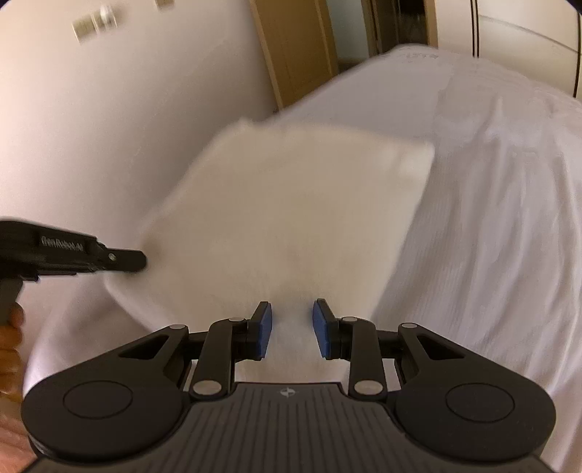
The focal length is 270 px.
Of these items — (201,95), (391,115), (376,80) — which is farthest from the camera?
(201,95)

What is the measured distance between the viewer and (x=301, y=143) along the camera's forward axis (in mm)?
271

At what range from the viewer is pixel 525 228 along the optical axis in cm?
22.1

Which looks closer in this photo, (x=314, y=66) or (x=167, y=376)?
(x=167, y=376)

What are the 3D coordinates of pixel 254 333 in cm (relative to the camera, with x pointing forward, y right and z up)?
(9.6, -1.5, -3.2)

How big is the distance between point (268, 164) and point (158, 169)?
110.4 centimetres

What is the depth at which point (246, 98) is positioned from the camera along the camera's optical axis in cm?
143.0

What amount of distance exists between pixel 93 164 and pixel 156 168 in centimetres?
32.5

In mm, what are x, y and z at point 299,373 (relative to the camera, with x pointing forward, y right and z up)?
(143, 4, -73)

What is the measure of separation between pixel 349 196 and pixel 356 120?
272 millimetres

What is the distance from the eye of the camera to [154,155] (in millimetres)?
1075

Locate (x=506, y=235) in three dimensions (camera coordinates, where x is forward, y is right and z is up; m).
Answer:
(0.224, 0.226, 0.012)

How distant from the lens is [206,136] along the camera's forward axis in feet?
4.258

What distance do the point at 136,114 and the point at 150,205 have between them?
434 mm

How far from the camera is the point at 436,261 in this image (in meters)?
0.222

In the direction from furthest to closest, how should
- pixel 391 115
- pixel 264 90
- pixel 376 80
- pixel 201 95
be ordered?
pixel 264 90 → pixel 201 95 → pixel 376 80 → pixel 391 115

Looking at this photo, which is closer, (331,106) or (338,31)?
(331,106)

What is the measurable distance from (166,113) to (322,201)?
3.875 ft

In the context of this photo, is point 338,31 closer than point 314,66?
No

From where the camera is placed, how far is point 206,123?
126.2cm

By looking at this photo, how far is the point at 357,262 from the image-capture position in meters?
0.174

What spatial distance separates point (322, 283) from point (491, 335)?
0.519 ft

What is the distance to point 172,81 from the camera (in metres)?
0.993
